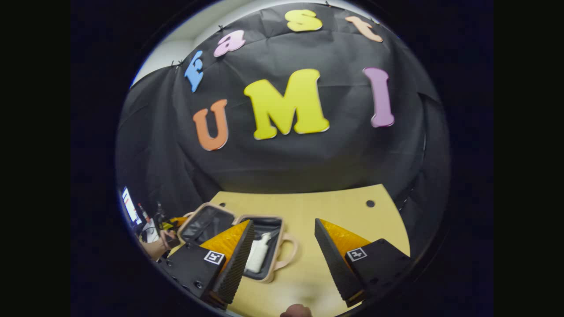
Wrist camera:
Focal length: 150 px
The wooden table at (x=335, y=207) is it farther from camera than point (x=395, y=215)?
=> Yep.
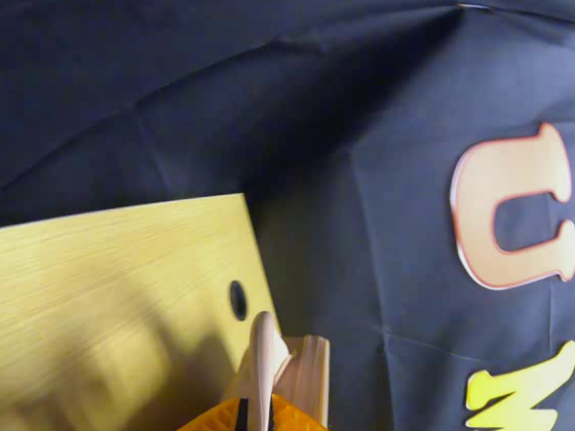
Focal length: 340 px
Point (x=327, y=147) is it farther from camera than point (x=189, y=270)?
=> Yep.
